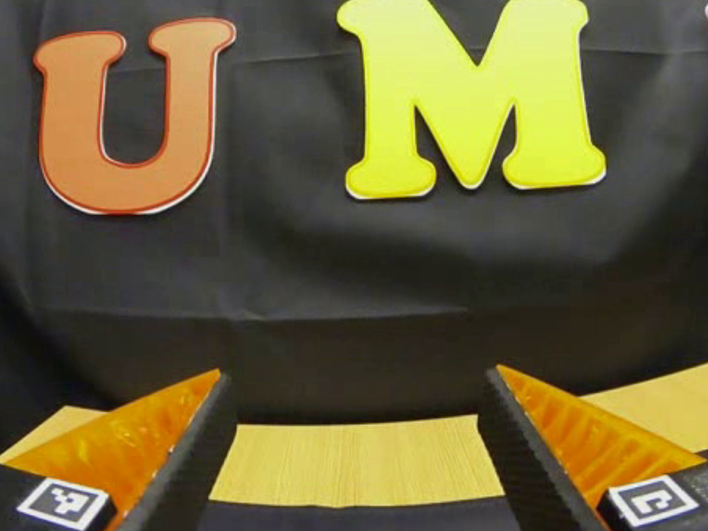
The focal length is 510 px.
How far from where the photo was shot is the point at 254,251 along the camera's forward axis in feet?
1.79

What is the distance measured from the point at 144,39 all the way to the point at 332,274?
408mm

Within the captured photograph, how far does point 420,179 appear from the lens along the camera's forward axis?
538 millimetres

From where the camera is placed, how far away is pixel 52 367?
1.881ft

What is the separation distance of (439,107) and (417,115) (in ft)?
0.09

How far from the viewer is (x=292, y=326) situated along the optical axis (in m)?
0.55

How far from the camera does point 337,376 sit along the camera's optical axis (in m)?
0.56

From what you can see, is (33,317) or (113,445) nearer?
(113,445)

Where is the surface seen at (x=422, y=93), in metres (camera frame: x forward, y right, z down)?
(0.530, 0.077, -0.219)

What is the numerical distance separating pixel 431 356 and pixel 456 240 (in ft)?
0.50

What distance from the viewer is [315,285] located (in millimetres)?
549

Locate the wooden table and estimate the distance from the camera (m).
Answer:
(370, 461), 0.507 m

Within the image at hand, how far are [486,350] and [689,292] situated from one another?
291 mm

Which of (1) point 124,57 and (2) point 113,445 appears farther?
(1) point 124,57

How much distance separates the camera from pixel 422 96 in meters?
0.53

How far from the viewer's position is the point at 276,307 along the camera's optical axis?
0.55 meters

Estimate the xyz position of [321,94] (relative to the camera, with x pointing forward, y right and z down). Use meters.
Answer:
(0.534, -0.038, -0.218)

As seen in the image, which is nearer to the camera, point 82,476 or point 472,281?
point 82,476
